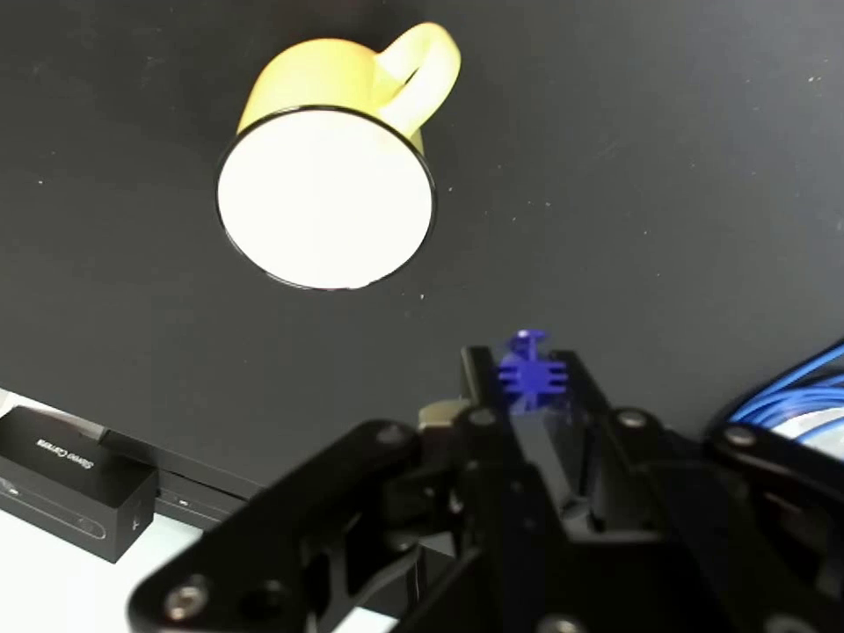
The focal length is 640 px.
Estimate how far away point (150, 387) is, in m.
0.486
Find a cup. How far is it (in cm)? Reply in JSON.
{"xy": [323, 177], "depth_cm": 26.5}
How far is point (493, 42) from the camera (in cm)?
31.7
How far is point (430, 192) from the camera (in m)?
0.272
